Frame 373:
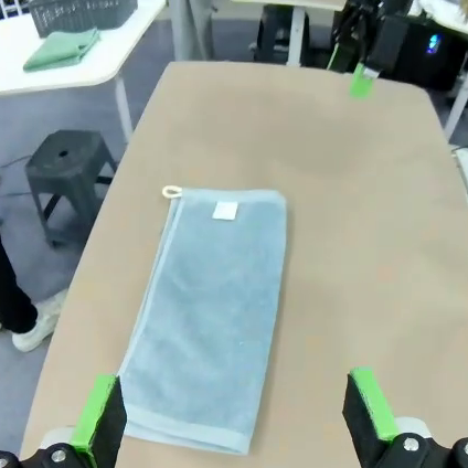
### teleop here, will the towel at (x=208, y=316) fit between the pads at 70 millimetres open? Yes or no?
No

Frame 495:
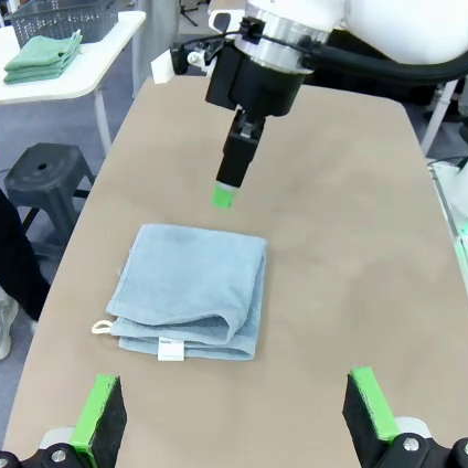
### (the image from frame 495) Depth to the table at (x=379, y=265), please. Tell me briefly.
The camera is 558 millimetres from the table at (x=379, y=265).

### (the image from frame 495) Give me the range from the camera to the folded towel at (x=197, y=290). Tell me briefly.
520 millimetres, roughly.

